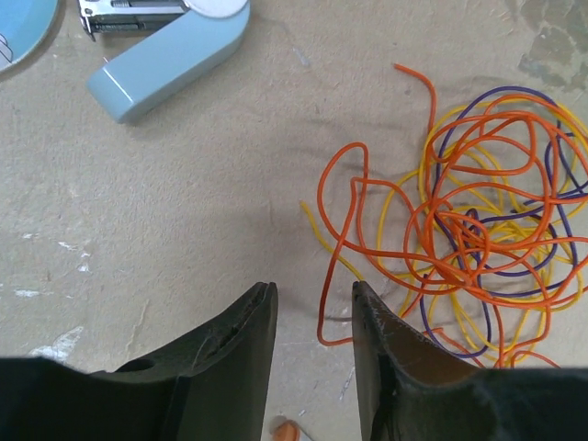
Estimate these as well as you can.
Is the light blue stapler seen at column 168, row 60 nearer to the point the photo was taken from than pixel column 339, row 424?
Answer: yes
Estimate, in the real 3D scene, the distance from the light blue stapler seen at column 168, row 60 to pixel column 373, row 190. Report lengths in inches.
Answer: 4.0
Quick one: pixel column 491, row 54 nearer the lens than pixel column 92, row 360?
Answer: no
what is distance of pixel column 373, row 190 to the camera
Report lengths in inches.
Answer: 7.2
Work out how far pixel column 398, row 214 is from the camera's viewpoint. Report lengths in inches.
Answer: 7.4
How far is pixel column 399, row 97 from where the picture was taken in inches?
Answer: 7.2
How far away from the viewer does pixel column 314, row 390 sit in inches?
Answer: 7.3
